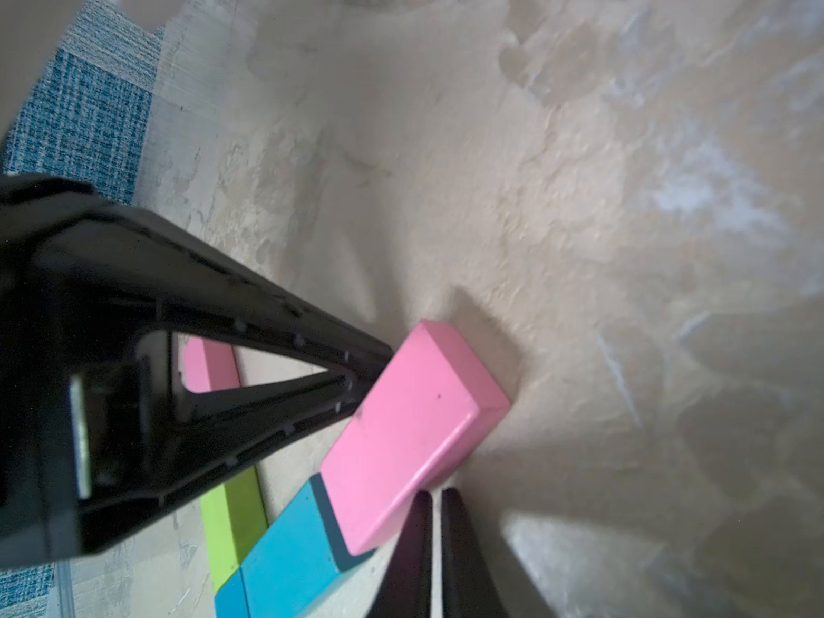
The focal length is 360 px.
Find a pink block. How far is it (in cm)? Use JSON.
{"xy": [437, 403], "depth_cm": 9.0}
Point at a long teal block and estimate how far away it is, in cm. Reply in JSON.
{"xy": [300, 563], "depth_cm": 11.5}
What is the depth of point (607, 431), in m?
0.076
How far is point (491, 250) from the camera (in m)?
0.099
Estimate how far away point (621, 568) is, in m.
0.072
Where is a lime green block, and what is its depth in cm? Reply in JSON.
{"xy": [233, 512], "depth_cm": 15.2}
